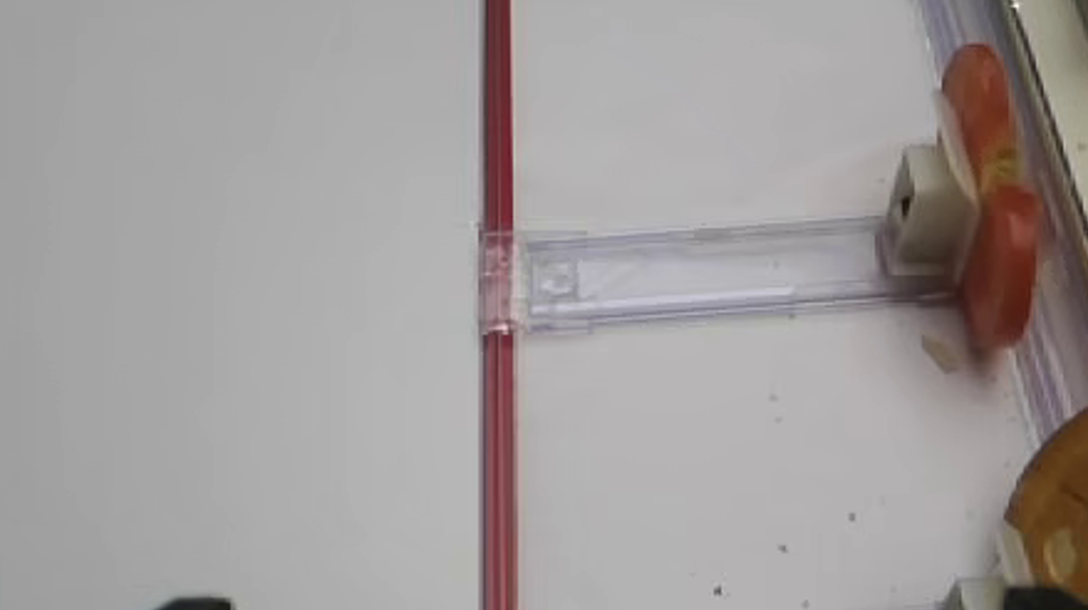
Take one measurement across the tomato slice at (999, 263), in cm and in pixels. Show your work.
True span: about 4.7 cm
Opposite edges: (988, 348), (1011, 184)
Span in pixels = sqrt((1011 - 988)^2 + (348 - 184)^2) = 166 px
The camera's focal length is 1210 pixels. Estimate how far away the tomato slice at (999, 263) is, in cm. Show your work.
Distance = focal length * true span / span in pixels = 1210 * 4.7 / 166 = 34.3 cm
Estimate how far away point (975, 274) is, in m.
0.36
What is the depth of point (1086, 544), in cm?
30.9
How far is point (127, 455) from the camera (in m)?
0.38
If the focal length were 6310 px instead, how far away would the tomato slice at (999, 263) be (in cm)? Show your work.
Distance = focal length * true span / span in pixels = 6310 * 4.7 / 166 = 178.7 cm
